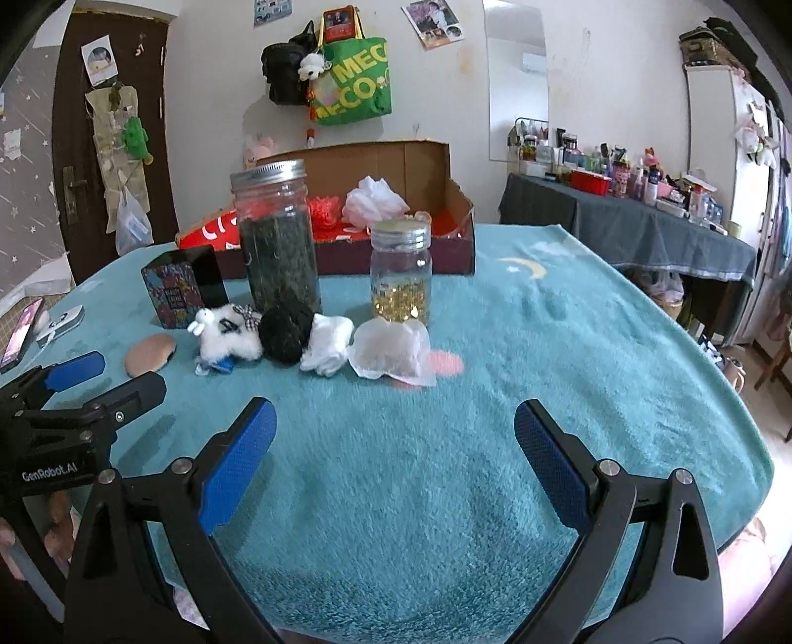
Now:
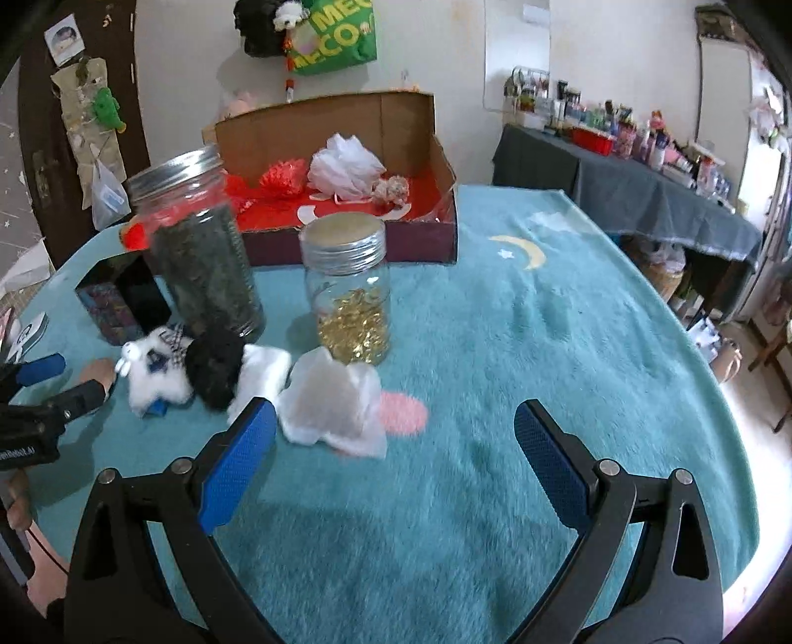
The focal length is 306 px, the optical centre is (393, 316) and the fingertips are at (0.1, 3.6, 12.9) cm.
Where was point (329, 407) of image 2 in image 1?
[389, 353]
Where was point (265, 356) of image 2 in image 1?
[333, 322]
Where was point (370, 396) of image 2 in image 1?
[420, 345]
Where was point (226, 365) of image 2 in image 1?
[299, 327]
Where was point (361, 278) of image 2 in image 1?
[412, 259]
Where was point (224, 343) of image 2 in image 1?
[298, 310]
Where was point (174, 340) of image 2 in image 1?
[246, 312]
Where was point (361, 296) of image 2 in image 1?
[409, 280]
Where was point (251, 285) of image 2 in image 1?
[316, 277]
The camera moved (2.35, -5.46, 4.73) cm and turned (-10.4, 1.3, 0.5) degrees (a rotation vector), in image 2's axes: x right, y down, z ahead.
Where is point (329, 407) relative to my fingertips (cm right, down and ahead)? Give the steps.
Match in image 1: (389, 353)
Lens distortion: small
Without the rotation = (389, 353) rotated by (10.4, -1.3, -0.5) degrees = (382, 297)
Disparity in y = 297 - 407 = -110 px
Pixels from centre = 297 - 316 = -19 px
Depth = (focal length * move down - pixels from centre * move ahead) / disparity = (306 * (-5.46) - (-19) * 4.73) / (-110) = (-1670.76 - (-89.87)) / (-110) = -1580.89 / (-110) = 14.4 cm
Right of the camera ≈ -3.1 cm
Down from the camera ≈ 4.5 cm
From the fingertips = (right, down, depth) - fingertips = (-3.1, 4.5, 14.4) - (0.1, 3.6, 12.9) = (-3.2, 0.9, 1.5) cm
Would the fingertips close on that exact spot? maybe
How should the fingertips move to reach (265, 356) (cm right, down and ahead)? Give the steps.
Match in image 1: (333, 322)
Lens distortion: small
Without the rotation = (333, 322) rotated by (10.4, -1.3, -0.5) degrees = (325, 266)
Disparity in y = 266 - 356 = -90 px
Pixels from centre = 266 - 316 = -50 px
Depth = (focal length * move down - pixels from centre * move ahead) / disparity = (306 * (-5.46) - (-50) * 4.73) / (-90) = (-1670.76 - (-236.5)) / (-90) = -1434.26 / (-90) = 15.9 cm
Right of the camera ≈ -7.2 cm
Down from the camera ≈ 2.3 cm
From the fingertips = (right, down, depth) - fingertips = (-7.2, 2.3, 15.9) - (0.1, 3.6, 12.9) = (-7.3, -1.3, 3.0) cm
Would the fingertips close on that exact spot? no
